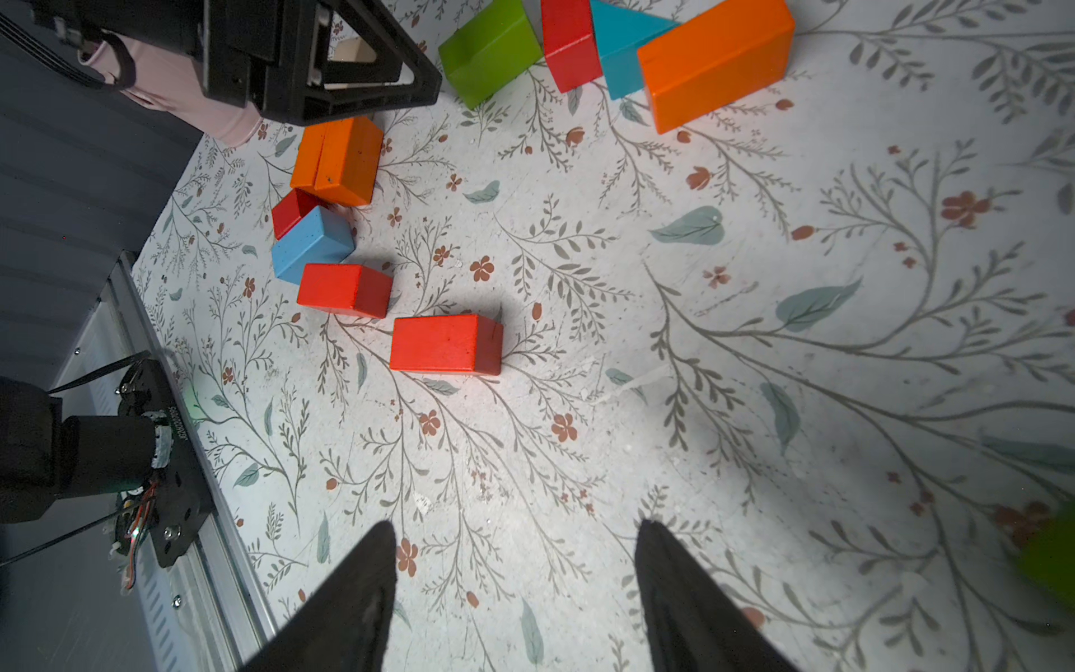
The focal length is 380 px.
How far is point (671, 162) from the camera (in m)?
0.199
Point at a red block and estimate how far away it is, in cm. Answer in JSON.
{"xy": [445, 344], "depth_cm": 20.5}
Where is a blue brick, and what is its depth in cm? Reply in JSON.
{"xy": [319, 241], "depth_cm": 27.5}
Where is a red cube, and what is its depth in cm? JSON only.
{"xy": [293, 208], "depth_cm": 29.2}
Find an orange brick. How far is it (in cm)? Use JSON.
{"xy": [349, 155], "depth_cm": 27.8}
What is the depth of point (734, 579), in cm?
15.5
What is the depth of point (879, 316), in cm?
15.0
